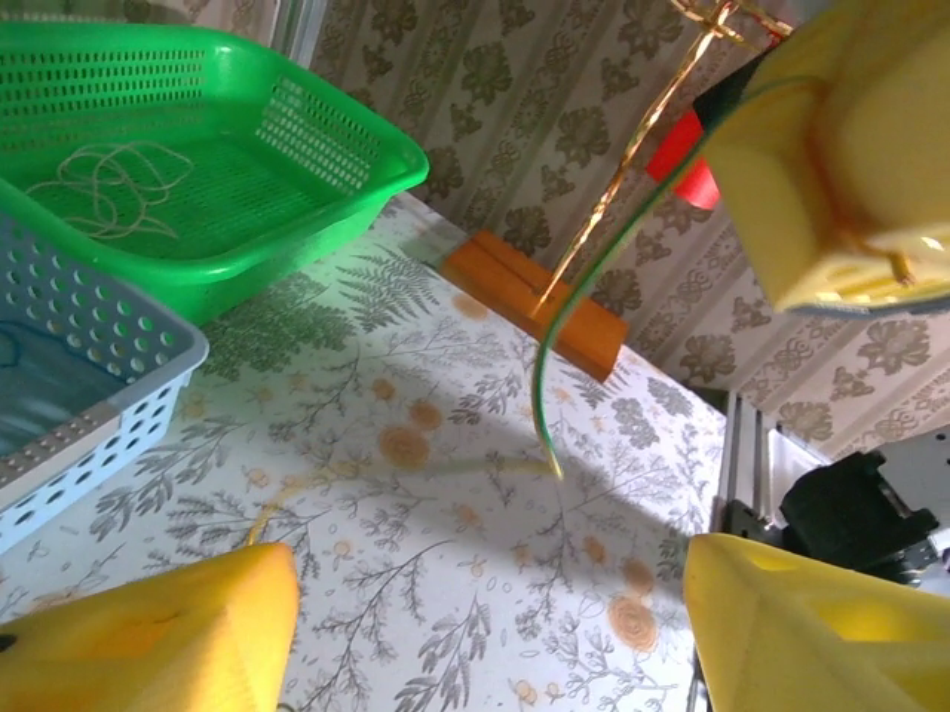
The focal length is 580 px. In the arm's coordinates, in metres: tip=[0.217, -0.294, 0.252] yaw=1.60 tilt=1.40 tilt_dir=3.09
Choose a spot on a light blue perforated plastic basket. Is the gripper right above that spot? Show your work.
Light blue perforated plastic basket: at (97, 359)
Spot straight below the gripper: below the picture
Offset right in the picture ≈ -0.159 m
Offset up in the picture ≈ 0.214 m
Picture right, in the arm's axes = (cos(yaw), sin(yaw)) = (cos(1.60), sin(1.60)) = (-0.029, 1.000)
Picture up, in the arm's axes = (-sin(yaw), cos(yaw)) = (-1.000, -0.029)
Move = offset right · picture right + offset up · picture up = -0.159 · (-0.029, 1.000) + 0.214 · (-1.000, -0.029) = (-0.209, -0.165) m
Goal = tip + move = (0.217, -0.294) + (-0.209, -0.165) = (0.008, -0.459) m
Length of the move = √((-0.209)² + (-0.165)²) = 0.266 m
Lined up (within 0.02 m)? 0.266 ≥ 0.02, so no
